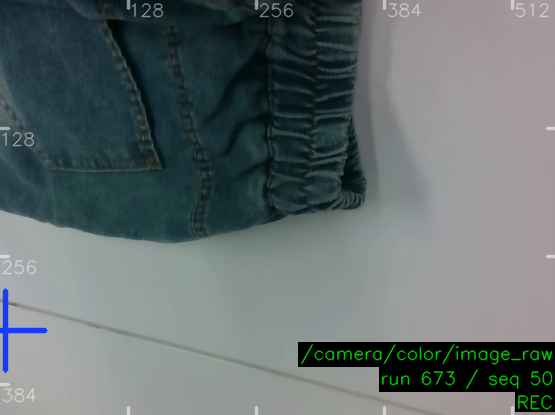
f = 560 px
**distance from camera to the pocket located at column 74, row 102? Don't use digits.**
Thirty-five centimetres

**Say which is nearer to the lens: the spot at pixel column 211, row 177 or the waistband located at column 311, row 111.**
The waistband located at column 311, row 111

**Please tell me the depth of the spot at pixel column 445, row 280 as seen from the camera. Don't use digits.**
Twenty-nine centimetres

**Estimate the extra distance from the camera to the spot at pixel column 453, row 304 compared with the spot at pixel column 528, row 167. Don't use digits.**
Four centimetres

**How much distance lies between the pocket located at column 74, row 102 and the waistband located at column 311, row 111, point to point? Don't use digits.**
Seventeen centimetres

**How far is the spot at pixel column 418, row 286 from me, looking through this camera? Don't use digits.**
Thirty centimetres

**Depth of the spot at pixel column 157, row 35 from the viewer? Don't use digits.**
Thirty centimetres

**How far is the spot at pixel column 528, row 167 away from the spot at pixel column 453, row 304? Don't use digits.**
Eight centimetres

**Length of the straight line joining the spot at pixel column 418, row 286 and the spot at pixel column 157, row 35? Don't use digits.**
Nineteen centimetres

